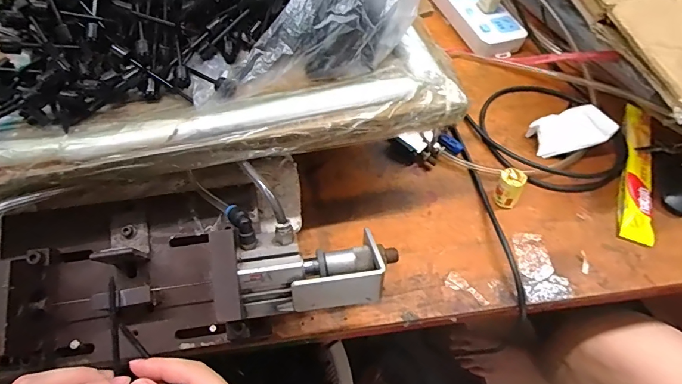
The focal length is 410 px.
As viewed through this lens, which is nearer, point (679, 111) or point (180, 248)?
point (180, 248)

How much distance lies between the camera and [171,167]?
0.327 m

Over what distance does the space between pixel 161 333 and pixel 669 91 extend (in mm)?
528

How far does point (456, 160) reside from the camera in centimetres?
51.0

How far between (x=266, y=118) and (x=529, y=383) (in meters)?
0.823

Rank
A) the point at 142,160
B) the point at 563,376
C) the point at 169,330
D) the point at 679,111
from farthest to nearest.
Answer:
the point at 563,376
the point at 679,111
the point at 169,330
the point at 142,160

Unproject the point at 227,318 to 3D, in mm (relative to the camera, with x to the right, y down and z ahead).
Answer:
(-87, 95, 299)

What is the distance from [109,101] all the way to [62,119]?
0.137ft

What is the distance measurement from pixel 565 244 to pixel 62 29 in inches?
21.40

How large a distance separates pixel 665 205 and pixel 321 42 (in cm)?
43.5

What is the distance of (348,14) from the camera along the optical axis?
0.324 m

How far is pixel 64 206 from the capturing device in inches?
14.85

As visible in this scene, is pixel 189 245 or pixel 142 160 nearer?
pixel 142 160

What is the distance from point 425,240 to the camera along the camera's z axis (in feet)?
1.479

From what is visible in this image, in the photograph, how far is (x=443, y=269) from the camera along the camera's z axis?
435mm

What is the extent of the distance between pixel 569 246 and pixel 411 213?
16.4 cm

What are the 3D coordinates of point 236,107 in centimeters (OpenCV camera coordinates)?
(-9.0, -7.3, 33.7)

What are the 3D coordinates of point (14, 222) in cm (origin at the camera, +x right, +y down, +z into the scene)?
(-32.5, 3.0, 36.6)

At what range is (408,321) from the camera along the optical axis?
1.332 feet

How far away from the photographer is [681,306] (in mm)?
726

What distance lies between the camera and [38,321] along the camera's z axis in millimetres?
319

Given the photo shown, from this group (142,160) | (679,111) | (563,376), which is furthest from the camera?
(563,376)

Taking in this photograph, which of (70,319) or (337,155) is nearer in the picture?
(70,319)
